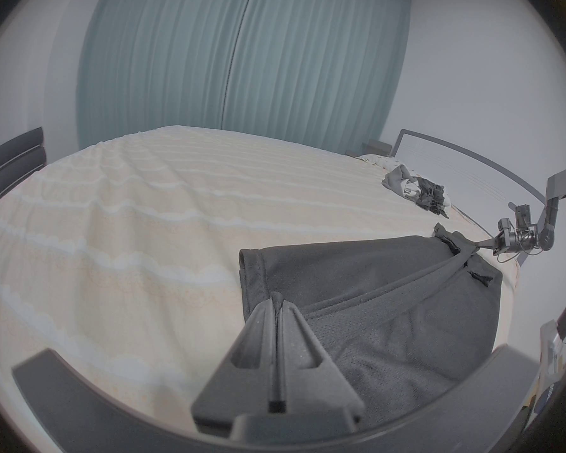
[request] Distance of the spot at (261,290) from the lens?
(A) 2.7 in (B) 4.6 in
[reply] (B)
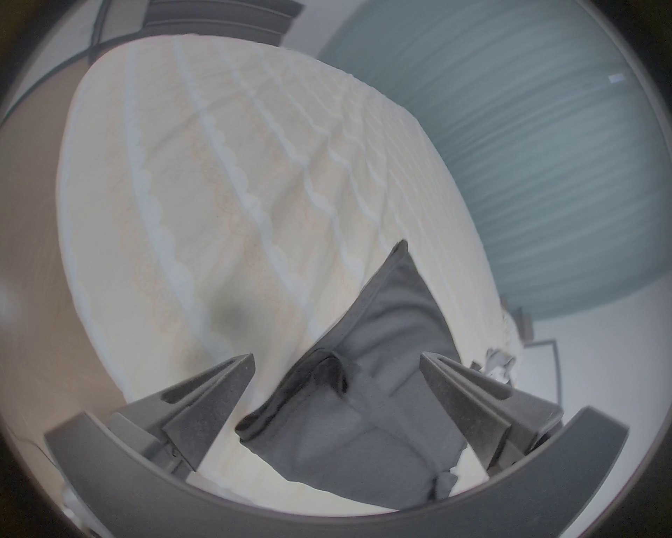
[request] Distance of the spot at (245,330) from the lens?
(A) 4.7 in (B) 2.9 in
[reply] (A)
